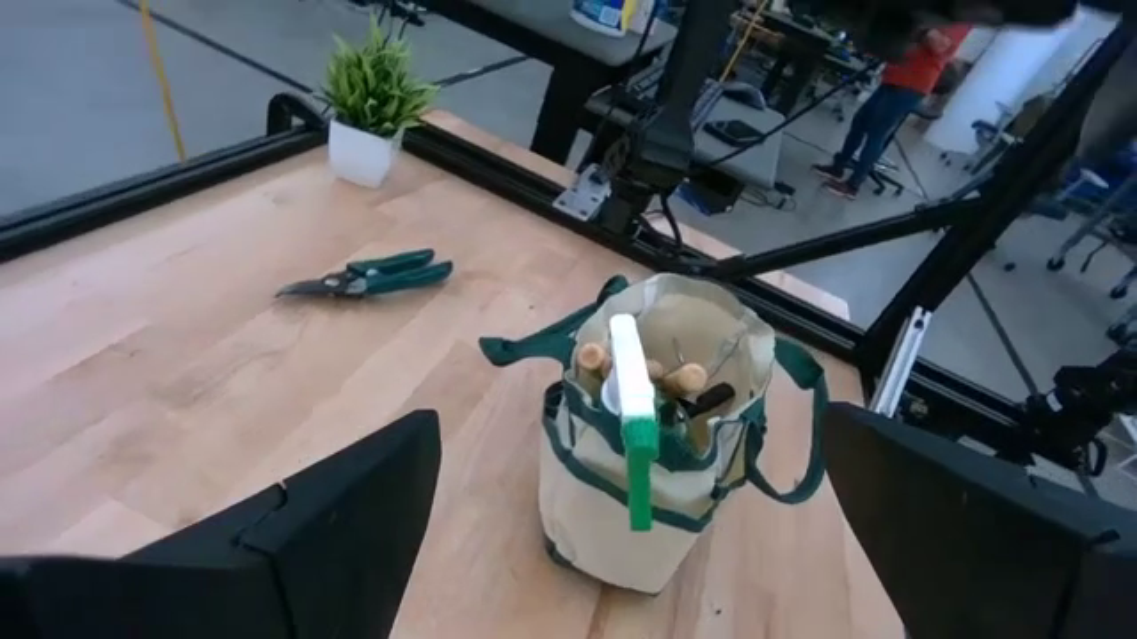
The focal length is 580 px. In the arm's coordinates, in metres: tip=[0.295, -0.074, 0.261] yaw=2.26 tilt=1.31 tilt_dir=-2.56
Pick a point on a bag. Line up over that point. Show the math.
Bag: pixel (697, 325)
Where the gripper would land: below the image
Gap right in the image ≈ 0.150 m
Gap up in the image ≈ 0.283 m
Image right, in the arm's axes = (cos(yaw), sin(yaw)) = (cos(2.26), sin(2.26)) = (-0.636, 0.772)
Image up, in the arm's axes = (-sin(yaw), cos(yaw)) = (-0.772, -0.636)
Move = gap right * image right + gap up * image up = 0.150 * (-0.636, 0.772) + 0.283 * (-0.772, -0.636) = (-0.314, -0.064) m
Target = tip + move = (0.295, -0.074) + (-0.314, -0.064) = (-0.019, -0.138) m
Length of the move = sqrt((-0.314)^2 + (-0.064)^2) = 0.320 m
Lined up already (within 0.02 m)? 0.320 >= 0.02, so no
